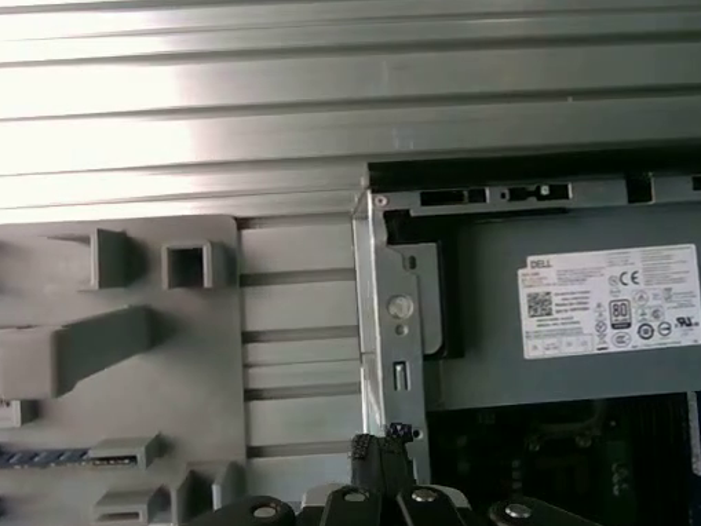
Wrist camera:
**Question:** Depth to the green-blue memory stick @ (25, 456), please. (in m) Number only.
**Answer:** 0.361

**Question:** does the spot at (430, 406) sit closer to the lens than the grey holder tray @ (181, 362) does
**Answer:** yes

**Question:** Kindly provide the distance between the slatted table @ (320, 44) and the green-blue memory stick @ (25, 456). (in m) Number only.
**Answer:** 0.345

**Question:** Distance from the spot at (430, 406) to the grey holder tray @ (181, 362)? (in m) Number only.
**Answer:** 0.210

